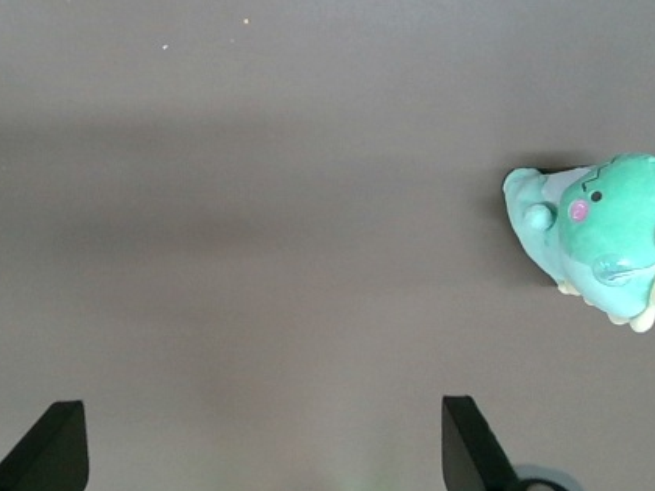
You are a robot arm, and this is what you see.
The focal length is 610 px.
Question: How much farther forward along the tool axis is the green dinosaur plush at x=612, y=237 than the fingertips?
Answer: about 264 millimetres

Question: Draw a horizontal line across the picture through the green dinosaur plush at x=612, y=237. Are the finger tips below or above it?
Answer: below

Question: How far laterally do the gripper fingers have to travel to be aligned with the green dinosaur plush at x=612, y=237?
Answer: 233 millimetres to the right

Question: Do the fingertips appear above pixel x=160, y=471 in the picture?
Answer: yes

